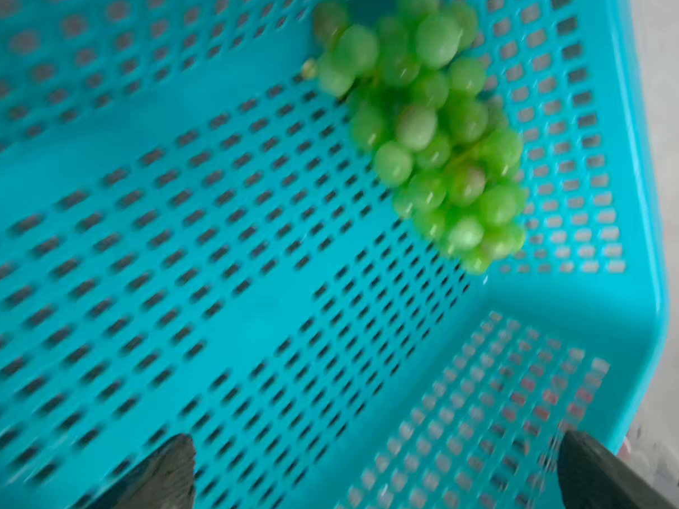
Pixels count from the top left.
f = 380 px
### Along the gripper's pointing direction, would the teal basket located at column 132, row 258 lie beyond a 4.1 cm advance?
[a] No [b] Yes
[b] Yes

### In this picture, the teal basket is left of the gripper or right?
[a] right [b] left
[b] left

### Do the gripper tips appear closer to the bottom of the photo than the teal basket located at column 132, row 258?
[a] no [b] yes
[b] yes

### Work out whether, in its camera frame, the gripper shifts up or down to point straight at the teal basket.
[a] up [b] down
[a] up

